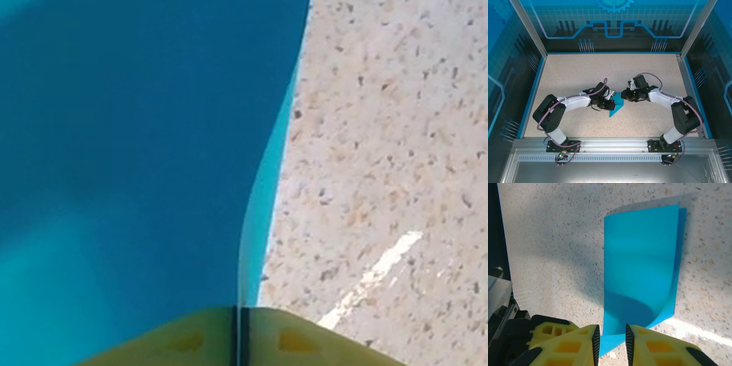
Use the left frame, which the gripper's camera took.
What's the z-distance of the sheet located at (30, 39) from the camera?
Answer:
About 11.8 cm.
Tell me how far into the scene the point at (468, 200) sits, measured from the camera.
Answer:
About 20.4 cm.
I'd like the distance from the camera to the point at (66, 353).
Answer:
About 13.5 cm.
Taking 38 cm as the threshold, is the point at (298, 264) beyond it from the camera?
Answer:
No.
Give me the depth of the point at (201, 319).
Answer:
About 8.7 cm.
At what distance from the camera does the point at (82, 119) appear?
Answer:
About 12.7 cm.
